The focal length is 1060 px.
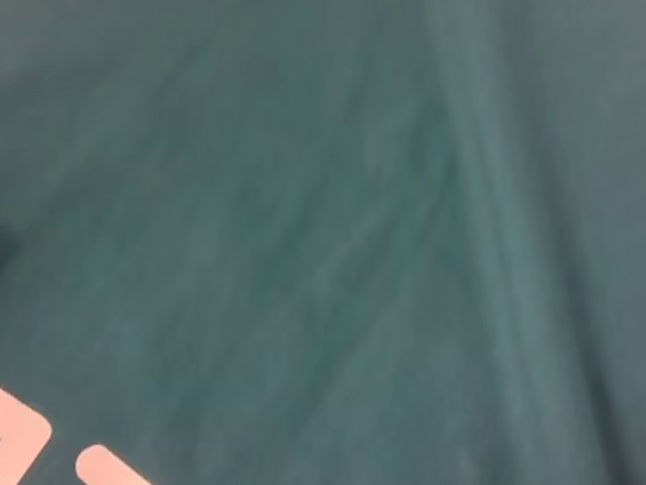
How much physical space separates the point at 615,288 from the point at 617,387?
3.4cm

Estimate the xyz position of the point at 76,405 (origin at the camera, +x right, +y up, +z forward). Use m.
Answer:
(-0.076, -0.050, 0.326)

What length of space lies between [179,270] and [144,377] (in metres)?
0.04

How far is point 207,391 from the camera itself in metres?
0.33

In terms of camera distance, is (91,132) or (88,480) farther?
(91,132)

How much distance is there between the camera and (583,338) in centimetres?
33.3

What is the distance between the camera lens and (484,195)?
35.5 centimetres

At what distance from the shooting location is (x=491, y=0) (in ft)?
1.31

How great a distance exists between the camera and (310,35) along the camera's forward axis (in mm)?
396

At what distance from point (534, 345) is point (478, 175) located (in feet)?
0.21

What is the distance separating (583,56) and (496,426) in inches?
5.73

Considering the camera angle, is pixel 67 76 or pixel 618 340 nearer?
pixel 618 340

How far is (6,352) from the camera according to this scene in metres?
0.33

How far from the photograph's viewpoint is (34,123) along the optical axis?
37.6 centimetres

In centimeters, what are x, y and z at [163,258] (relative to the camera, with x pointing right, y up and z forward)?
(-5.3, -0.5, 35.0)

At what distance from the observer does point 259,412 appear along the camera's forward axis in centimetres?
32.5

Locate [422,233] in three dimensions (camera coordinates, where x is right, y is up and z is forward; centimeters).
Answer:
(3.3, 0.3, 35.5)

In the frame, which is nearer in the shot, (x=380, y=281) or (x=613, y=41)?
(x=380, y=281)

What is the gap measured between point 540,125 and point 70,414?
18.5 cm

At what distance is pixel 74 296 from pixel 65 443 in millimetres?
49

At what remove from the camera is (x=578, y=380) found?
322 millimetres
